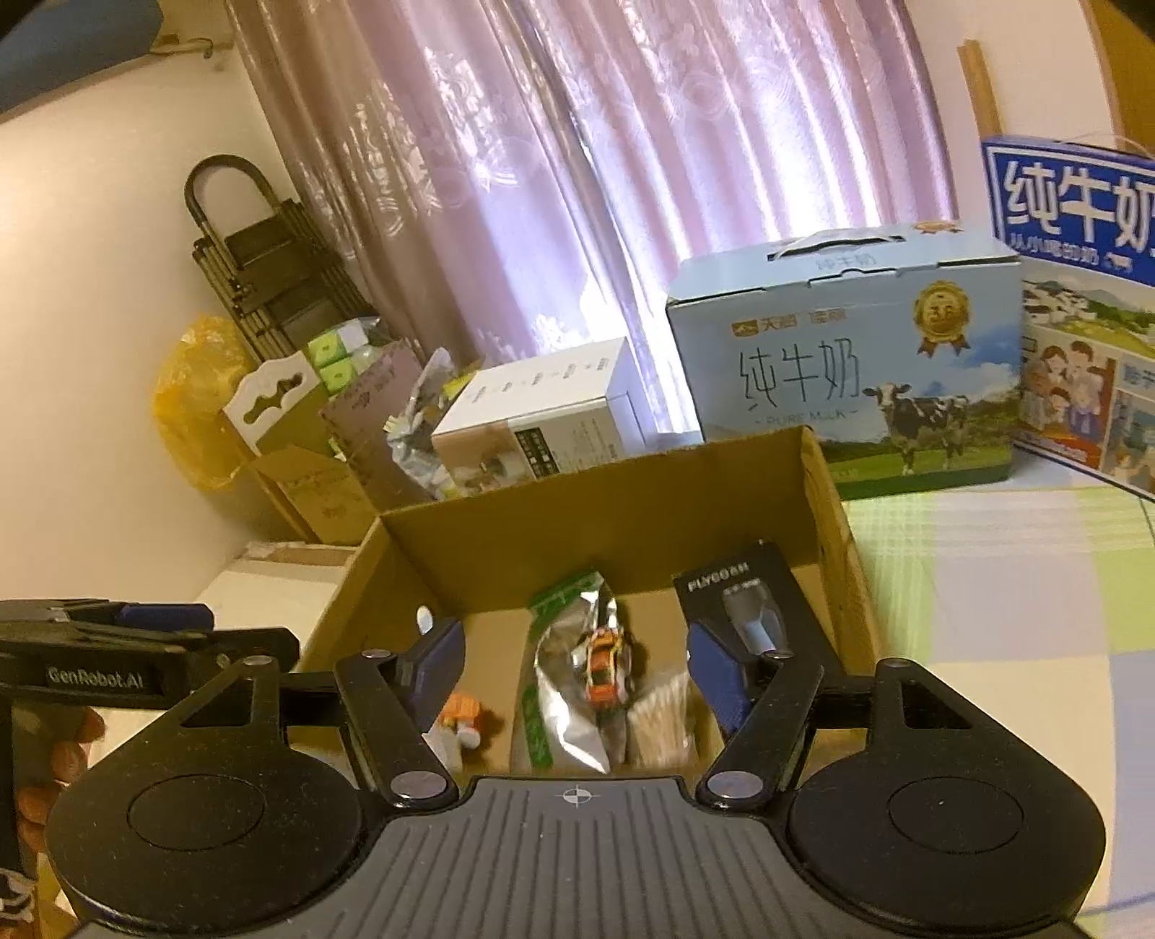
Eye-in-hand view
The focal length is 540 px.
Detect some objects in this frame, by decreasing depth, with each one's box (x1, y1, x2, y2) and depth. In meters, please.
1. folded metal step ladder: [185, 155, 377, 361], 1.488 m
2. purple curtain: [230, 0, 954, 430], 1.267 m
3. yellow plastic bag: [152, 316, 256, 490], 1.177 m
4. white cardboard box: [432, 339, 655, 494], 0.442 m
5. open cardboard box: [302, 428, 879, 774], 0.382 m
6. orange toy car: [585, 627, 630, 710], 0.356 m
7. orange toy car: [438, 692, 482, 750], 0.354 m
8. silver foil snack bag: [510, 572, 632, 774], 0.342 m
9. light blue milk carton box: [667, 222, 1023, 498], 0.323 m

